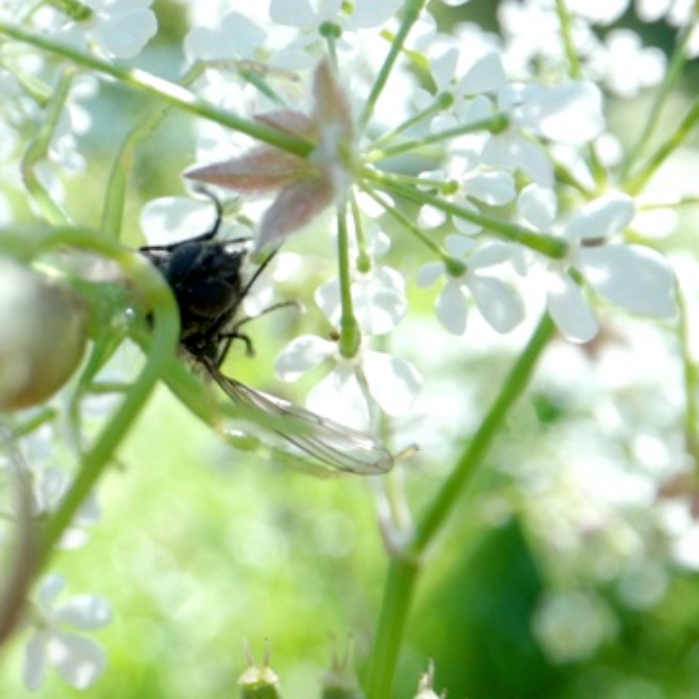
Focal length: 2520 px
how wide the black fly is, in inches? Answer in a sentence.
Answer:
I'd put it at 0.2 inches.
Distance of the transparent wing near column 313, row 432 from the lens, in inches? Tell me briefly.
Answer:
About 3.1 inches from the camera.
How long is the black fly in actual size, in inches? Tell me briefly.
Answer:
0.4 inches or so.
